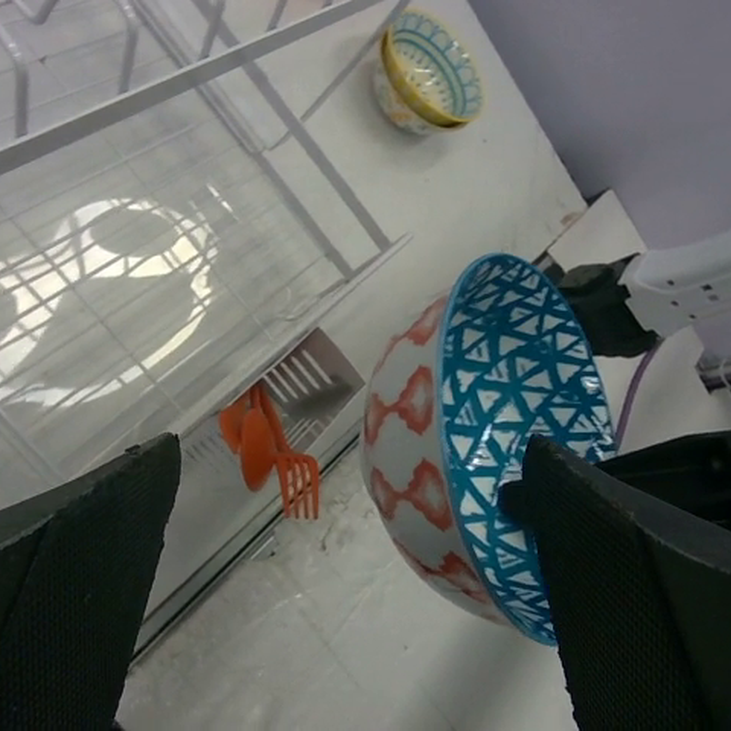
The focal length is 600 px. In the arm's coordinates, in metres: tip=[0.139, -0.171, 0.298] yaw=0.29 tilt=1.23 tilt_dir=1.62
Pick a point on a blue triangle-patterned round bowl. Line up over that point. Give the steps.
Blue triangle-patterned round bowl: pixel (494, 369)
Spot straight below the gripper: (110, 524)
Error right in the image ≈ 0.081 m
Error up in the image ≈ 0.048 m
Image right, in the arm's axes = (cos(yaw), sin(yaw)) = (cos(0.29), sin(0.29)) = (0.958, 0.286)
Image up, in the arm's axes = (-sin(yaw), cos(yaw)) = (-0.286, 0.958)
Move = error right · image right + error up · image up = 0.081 · (0.958, 0.286) + 0.048 · (-0.286, 0.958) = (0.064, 0.069) m
Target = tip + move = (0.139, -0.171) + (0.064, 0.069) = (0.203, -0.102) m
Length of the move = √(0.064² + 0.069²) = 0.094 m
Already lined up (within 0.02 m)? 0.094 ≥ 0.02, so no
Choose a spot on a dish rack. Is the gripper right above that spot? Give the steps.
Dish rack: pixel (104, 258)
Spot straight below the gripper: (110, 524)
Error right in the image ≈ -0.027 m
Error up in the image ≈ 0.178 m
Image right, in the arm's axes = (cos(yaw), sin(yaw)) = (cos(0.29), sin(0.29)) = (0.958, 0.286)
Image up, in the arm's axes = (-sin(yaw), cos(yaw)) = (-0.286, 0.958)
Move = error right · image right + error up · image up = -0.027 · (0.958, 0.286) + 0.178 · (-0.286, 0.958) = (-0.077, 0.163) m
Target = tip + move = (0.139, -0.171) + (-0.077, 0.163) = (0.062, -0.008) m
Length of the move = √((-0.077)² + 0.163²) = 0.180 m
Lined up (within 0.02 m)? 0.180 ≥ 0.02, so no
